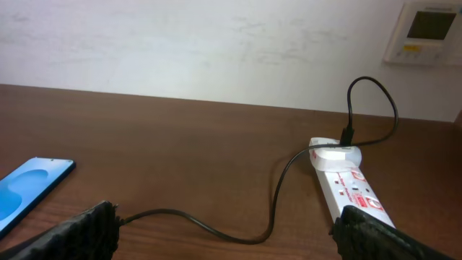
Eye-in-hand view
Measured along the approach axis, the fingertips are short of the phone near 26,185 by 181 mm.
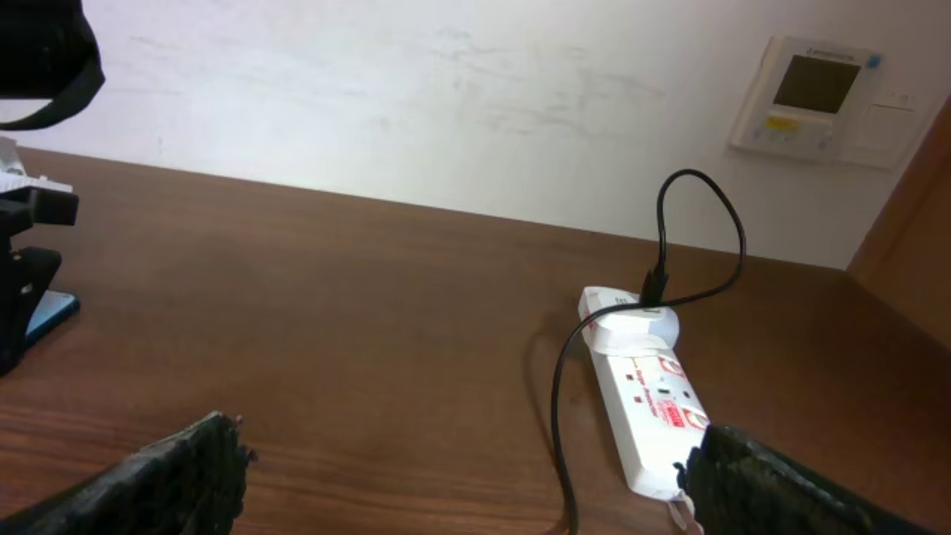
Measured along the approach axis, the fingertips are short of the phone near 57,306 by 222 mm.
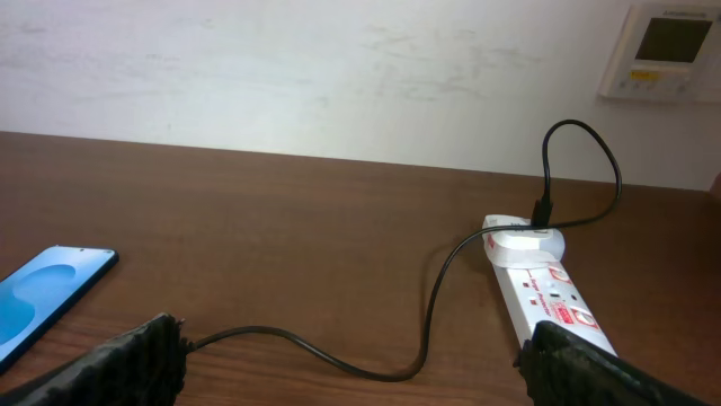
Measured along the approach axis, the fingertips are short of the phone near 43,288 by 183 mm.
